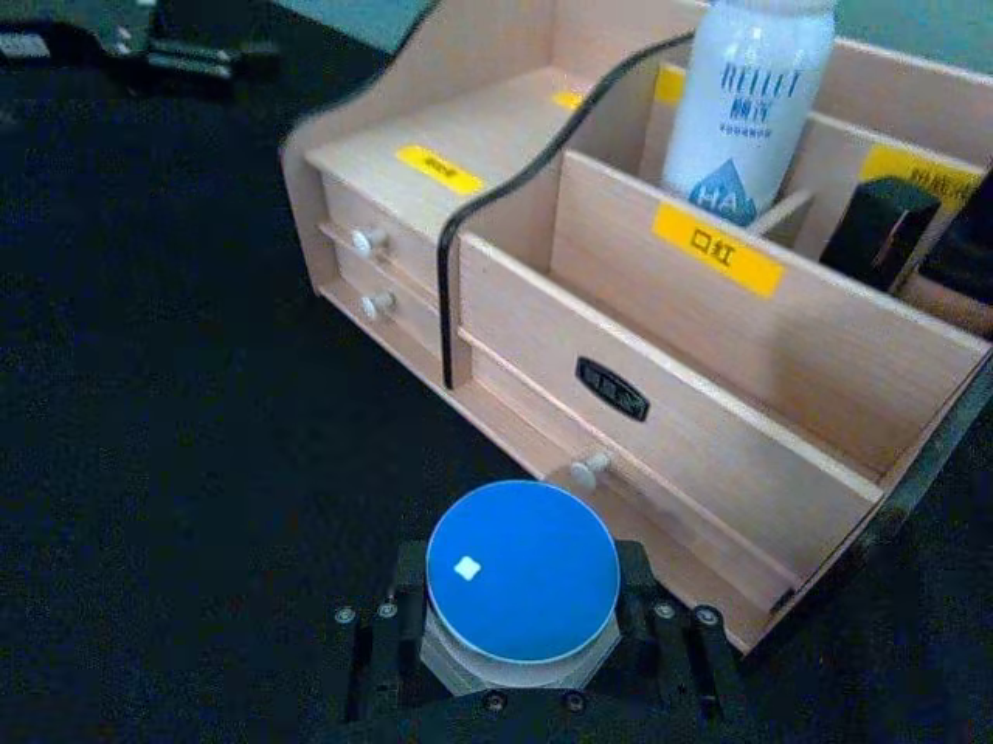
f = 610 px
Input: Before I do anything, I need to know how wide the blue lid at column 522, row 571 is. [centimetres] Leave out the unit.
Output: 4.7
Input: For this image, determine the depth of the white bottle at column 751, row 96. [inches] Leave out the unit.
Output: 7.7
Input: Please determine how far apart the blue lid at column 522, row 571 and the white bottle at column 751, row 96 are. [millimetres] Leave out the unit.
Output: 164
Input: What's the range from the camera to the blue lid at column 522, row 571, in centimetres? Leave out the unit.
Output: 15.2
